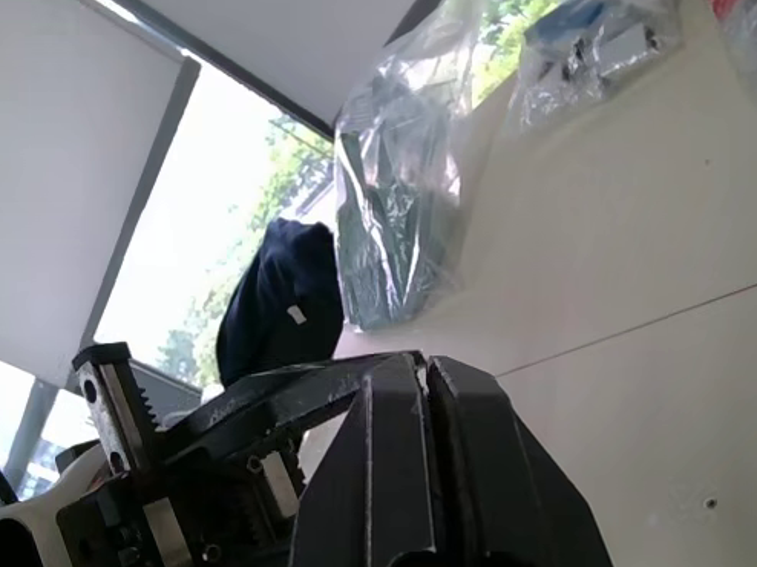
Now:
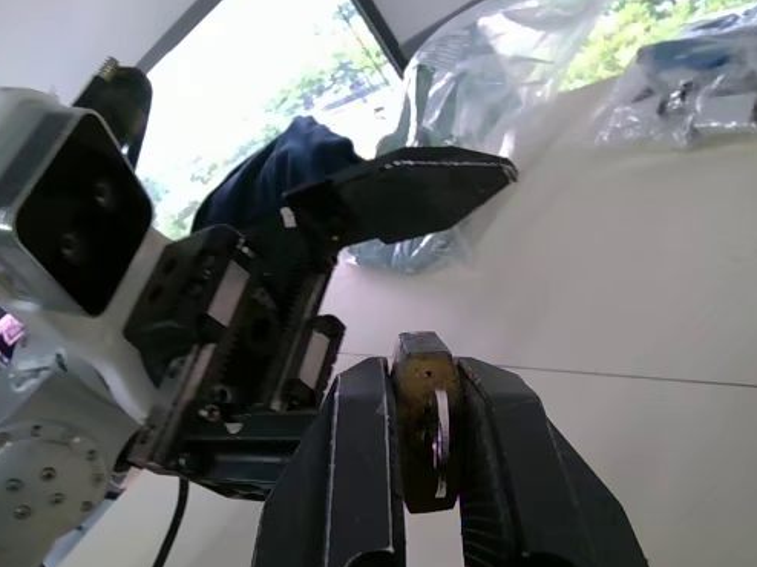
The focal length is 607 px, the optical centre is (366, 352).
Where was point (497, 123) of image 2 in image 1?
[433, 153]
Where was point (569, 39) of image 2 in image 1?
[461, 53]
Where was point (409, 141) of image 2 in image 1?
[360, 203]
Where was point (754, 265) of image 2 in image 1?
[704, 175]
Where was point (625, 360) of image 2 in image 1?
[624, 316]
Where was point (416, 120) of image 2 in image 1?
[358, 182]
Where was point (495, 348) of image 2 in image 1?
[507, 355]
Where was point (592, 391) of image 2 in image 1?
[604, 358]
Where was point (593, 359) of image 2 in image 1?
[595, 327]
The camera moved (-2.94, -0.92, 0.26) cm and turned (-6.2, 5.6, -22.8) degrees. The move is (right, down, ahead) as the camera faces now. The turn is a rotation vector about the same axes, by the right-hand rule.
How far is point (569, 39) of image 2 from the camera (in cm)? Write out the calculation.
In image 1: (461, 53)
Lens distortion: small
Without the rotation = (461, 53) rotated by (6.2, -5.6, 22.8) degrees = (531, 28)
Parallax in x = 531 − 569 = -38 px
Pixels from centre = 531 − 366 = 165 px
Depth = (focal length × move right − pixels from centre × move ahead) / parallax = (607 × (-2.94) − 165 × 0.26) / (-38) = (-1784.58 − 42.9) / (-38) = -1827.48 / (-38) = 48.1 cm
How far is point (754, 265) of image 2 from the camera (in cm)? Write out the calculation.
In image 1: (704, 175)
Lens distortion: small
Without the rotation = (704, 175) rotated by (6.2, -5.6, 22.8) degrees = (691, 246)
Parallax in x = 691 − 754 = -63 px
Pixels from centre = 691 − 366 = 325 px
Depth = (focal length × move right − pixels from centre × move ahead) / parallax = (607 × (-2.94) − 325 × 0.26) / (-63) = (-1784.58 − 84.5) / (-63) = -1869.08 / (-63) = 29.7 cm
